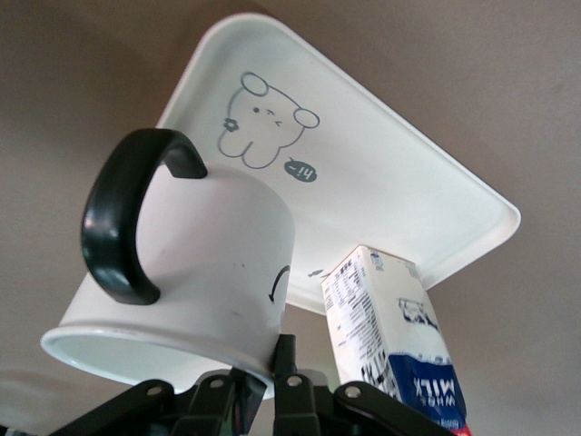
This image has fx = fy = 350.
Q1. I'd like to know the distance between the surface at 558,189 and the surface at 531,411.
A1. approx. 72.3 cm

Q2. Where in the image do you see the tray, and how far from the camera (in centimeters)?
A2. 381,173, 27.7 cm

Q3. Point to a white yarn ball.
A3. not in the image

